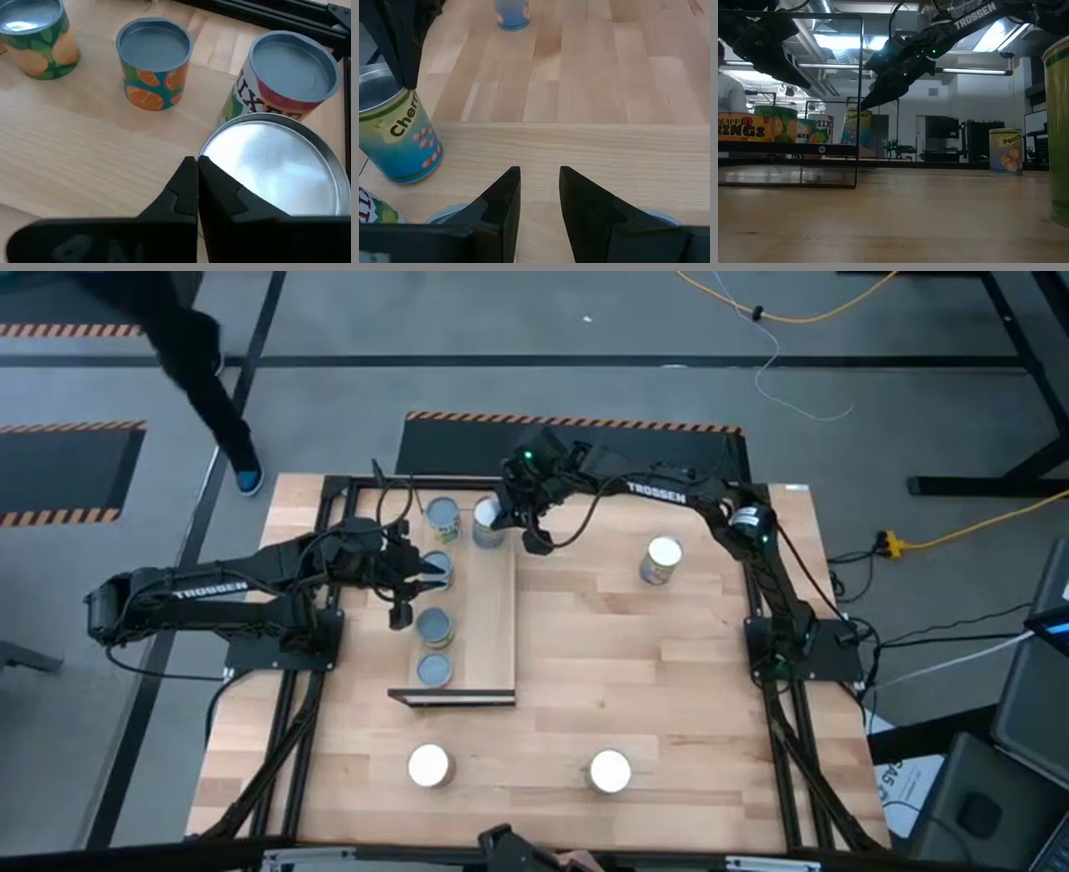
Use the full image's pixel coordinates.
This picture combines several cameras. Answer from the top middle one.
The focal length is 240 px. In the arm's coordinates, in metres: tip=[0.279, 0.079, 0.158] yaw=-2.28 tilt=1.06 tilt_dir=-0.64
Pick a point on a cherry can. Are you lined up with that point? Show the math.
Cherry can: pixel (383, 124)
Where the gripper would land, going straight down: (546, 246)
Error right in the picture: about -0.118 m
Error up in the picture: about 0.069 m
Picture right, in the arm's axes = (cos(yaw), sin(yaw)) = (cos(-2.28), sin(-2.28)) = (-0.651, -0.759)
Picture up, in the arm's axes = (-sin(yaw), cos(yaw)) = (0.759, -0.651)
Move = error right * picture right + error up * picture up = -0.118 * (-0.651, -0.759) + 0.069 * (0.759, -0.651) = (0.129, 0.045) m
Target = tip + move = (0.279, 0.079) + (0.129, 0.045) = (0.408, 0.124) m
Distance to move = sqrt(0.129^2 + 0.045^2) = 0.137 m
Lined up (within 0.02 m)? 0.137 >= 0.02, so no
